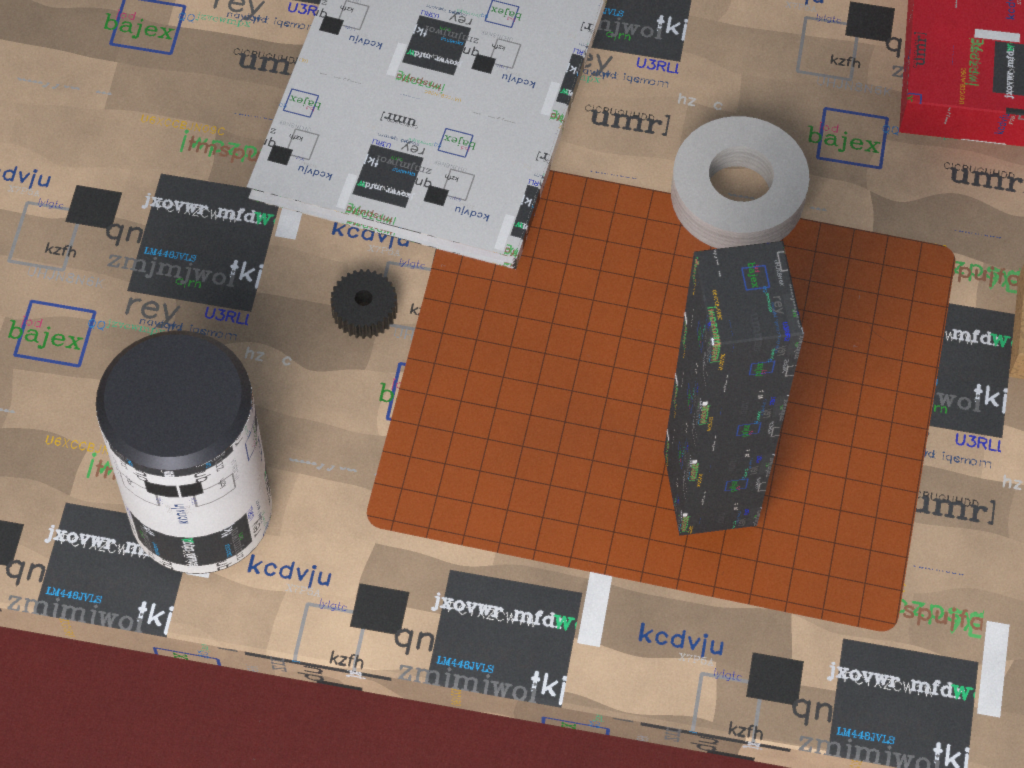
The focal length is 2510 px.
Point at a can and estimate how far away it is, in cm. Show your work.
Position in the image: (186, 450)
Endpoints: (115, 474), (258, 429)
Span in pixels = sqrt((258 - 115)**2 + (474 - 429)**2) = 150 px
Actual span ~ 6.4 cm
Depth = focal length * actual span / span in pixels = 2510 * 6.4 / 150 = 107.1 cm
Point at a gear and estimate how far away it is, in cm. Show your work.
Position in the image: (368, 314)
Endpoints: (361, 269), (365, 336)
Span in pixels = sqrt((365 - 361)**2 + (336 - 269)**2) = 67 px
Actual span ~ 3.3 cm
Depth = focal length * actual span / span in pixels = 2510 * 3.3 / 67 = 123.6 cm
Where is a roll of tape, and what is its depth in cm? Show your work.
Position in the image: (751, 153)
Endpoints: (671, 188), (808, 172)
Span in pixels = sqrt((808 - 671)**2 + (188 - 172)**2) = 138 px
Actual span ~ 6.8 cm
Depth = focal length * actual span / span in pixels = 2510 * 6.8 / 138 = 123.7 cm
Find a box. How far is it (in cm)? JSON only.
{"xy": [731, 385], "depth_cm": 102.7}
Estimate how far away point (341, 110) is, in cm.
125.3
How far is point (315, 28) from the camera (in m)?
1.275
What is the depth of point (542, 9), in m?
1.281
